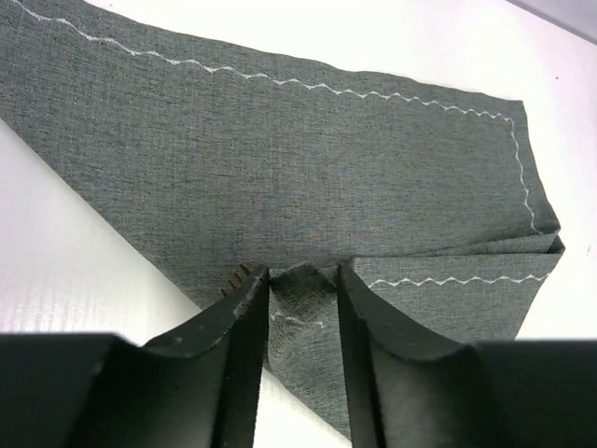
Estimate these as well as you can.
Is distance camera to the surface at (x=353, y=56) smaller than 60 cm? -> yes
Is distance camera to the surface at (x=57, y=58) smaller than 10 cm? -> no
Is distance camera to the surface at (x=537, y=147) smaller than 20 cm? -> no
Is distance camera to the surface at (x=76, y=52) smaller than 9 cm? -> no
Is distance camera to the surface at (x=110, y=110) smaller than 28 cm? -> yes
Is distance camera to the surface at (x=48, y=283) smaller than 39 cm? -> yes
